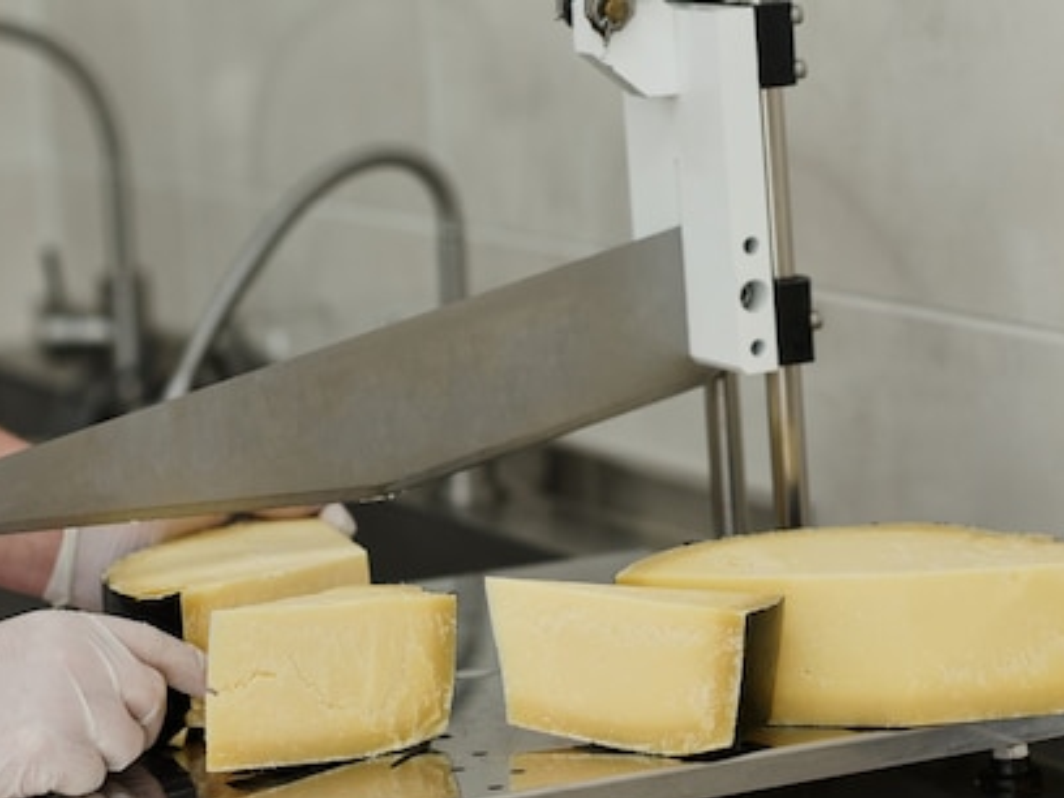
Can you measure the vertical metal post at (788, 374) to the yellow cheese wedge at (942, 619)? 0.22m
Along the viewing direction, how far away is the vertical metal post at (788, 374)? 1.87m
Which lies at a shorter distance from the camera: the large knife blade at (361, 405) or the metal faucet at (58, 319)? the large knife blade
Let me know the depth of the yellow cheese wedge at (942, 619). 1.68m
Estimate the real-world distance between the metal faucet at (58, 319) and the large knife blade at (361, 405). 1.34m
